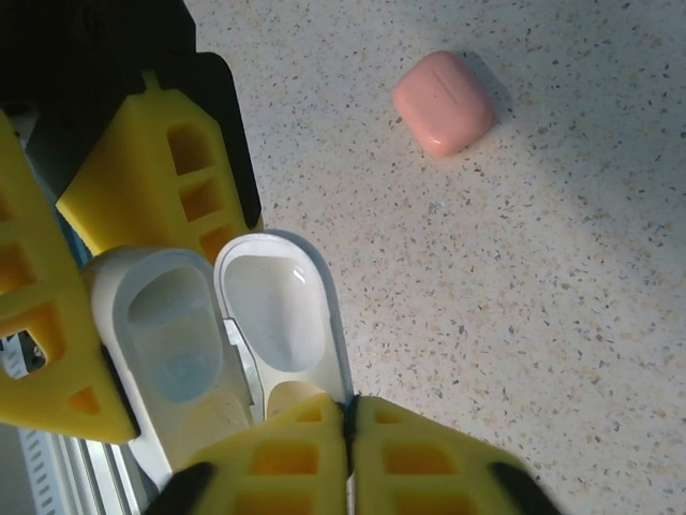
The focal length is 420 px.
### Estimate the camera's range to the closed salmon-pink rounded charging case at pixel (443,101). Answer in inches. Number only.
9.2

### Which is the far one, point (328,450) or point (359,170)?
point (359,170)

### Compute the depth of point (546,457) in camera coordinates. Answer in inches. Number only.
8.3

